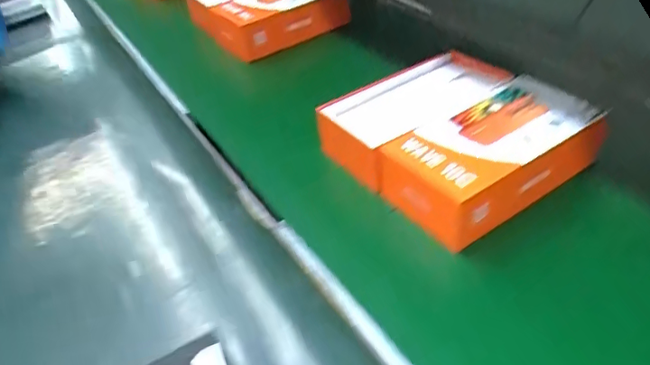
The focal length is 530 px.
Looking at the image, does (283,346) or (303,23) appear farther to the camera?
(303,23)

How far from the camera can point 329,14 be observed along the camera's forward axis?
85.4 cm

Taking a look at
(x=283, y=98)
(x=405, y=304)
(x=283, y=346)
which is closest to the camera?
(x=283, y=346)

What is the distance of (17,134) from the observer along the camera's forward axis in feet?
2.298

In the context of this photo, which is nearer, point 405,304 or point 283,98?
point 405,304

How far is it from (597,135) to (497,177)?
13.3cm

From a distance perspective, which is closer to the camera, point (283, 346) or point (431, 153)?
point (283, 346)

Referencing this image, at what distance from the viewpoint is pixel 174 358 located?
0.239 m

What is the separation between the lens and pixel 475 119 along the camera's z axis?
49.3 cm

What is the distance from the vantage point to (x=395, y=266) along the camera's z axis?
1.804ft

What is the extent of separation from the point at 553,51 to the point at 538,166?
0.724 metres

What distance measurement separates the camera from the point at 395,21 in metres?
0.926

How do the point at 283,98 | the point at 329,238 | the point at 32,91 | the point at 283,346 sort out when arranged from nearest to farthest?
the point at 283,346
the point at 329,238
the point at 32,91
the point at 283,98

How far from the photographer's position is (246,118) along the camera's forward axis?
1.103 meters

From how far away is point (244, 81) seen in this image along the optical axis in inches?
37.94

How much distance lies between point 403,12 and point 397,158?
543 millimetres

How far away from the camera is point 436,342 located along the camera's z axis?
0.621 m

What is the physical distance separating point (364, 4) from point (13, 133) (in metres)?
0.544

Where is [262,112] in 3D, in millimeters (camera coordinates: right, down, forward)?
(-127, -142, 1078)

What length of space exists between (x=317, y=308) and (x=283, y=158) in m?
0.882

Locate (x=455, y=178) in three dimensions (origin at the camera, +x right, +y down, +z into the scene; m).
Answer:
(0.105, -0.003, 0.429)

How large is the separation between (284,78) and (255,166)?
16.01 inches

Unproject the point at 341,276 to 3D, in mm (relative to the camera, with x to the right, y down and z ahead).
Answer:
(17, 96, 543)
